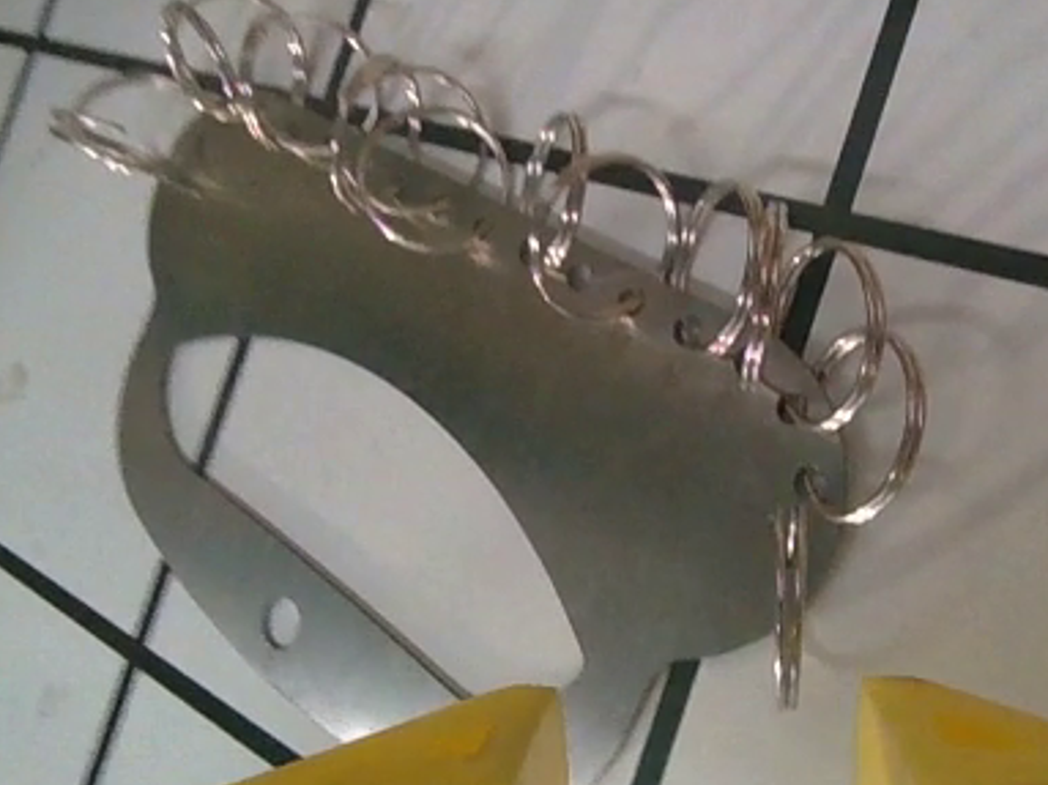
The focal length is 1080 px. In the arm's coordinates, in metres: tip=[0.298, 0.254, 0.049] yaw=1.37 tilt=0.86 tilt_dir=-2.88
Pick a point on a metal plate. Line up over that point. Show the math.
Metal plate: pixel (641, 471)
Going straight down, the gripper lands at: (858, 713)
Error right in the picture: about -0.028 m
Error up in the picture: about 0.030 m
Picture right, in the arm's axes = (cos(yaw), sin(yaw)) = (cos(1.37), sin(1.37)) = (0.199, 0.980)
Picture up, in the arm's axes = (-sin(yaw), cos(yaw)) = (-0.980, 0.199)
Move = error right * picture right + error up * picture up = -0.028 * (0.199, 0.980) + 0.030 * (-0.980, 0.199) = (-0.035, -0.021) m
New position = tip + move = (0.298, 0.254) + (-0.035, -0.021) = (0.263, 0.233) m
Length of the move = sqrt((-0.035)^2 + (-0.021)^2) = 0.041 m
Lined up already (within 0.02 m)? 0.041 >= 0.02, so no
